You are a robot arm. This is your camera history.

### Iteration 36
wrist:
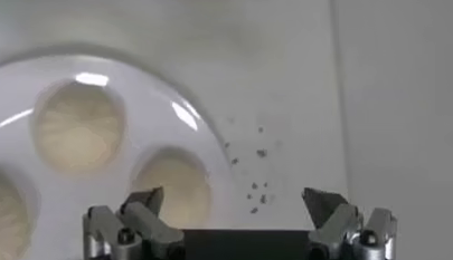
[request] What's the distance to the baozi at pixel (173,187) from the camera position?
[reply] 0.386 metres.

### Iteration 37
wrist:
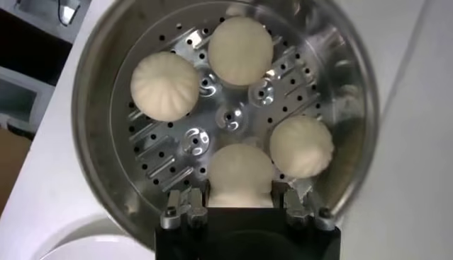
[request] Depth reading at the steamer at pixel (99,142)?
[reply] 0.236 metres.
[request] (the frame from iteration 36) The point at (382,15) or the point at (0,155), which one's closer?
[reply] The point at (0,155).
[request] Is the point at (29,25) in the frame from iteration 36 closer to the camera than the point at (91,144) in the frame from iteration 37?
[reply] No.

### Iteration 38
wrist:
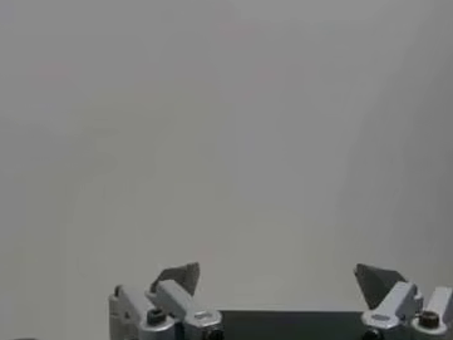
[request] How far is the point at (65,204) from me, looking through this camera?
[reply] 0.656 metres.
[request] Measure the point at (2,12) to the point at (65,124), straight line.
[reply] 0.205 metres.
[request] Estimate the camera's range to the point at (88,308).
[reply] 0.642 metres.

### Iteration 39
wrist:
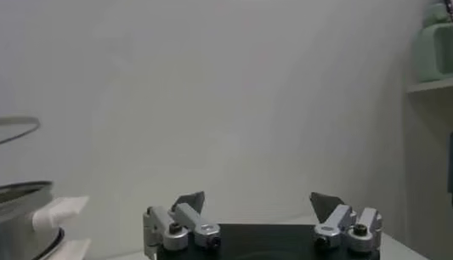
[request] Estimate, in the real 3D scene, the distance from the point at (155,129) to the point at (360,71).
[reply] 0.544 metres.
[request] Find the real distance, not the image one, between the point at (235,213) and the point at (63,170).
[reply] 0.404 metres.

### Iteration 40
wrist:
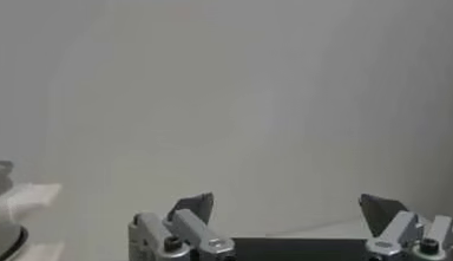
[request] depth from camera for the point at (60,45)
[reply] 0.645 metres.

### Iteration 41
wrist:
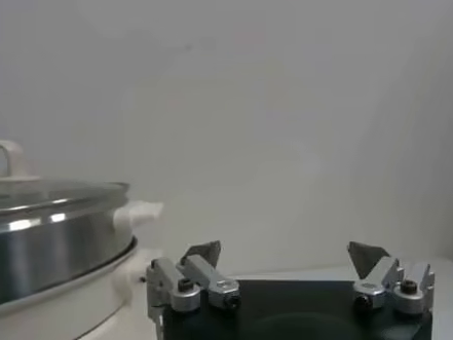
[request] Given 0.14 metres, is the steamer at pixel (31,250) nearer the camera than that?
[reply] No.
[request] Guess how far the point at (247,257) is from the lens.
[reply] 0.694 metres.
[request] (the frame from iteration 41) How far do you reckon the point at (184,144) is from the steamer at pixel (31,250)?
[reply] 0.437 metres.
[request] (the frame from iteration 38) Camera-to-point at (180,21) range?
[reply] 0.676 metres.
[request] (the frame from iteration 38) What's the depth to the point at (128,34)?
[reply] 0.675 metres.
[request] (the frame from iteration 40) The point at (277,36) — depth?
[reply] 0.658 metres.
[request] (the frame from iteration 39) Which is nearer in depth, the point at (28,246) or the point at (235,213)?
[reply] The point at (28,246).
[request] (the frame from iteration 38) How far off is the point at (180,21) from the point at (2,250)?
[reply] 0.454 metres.
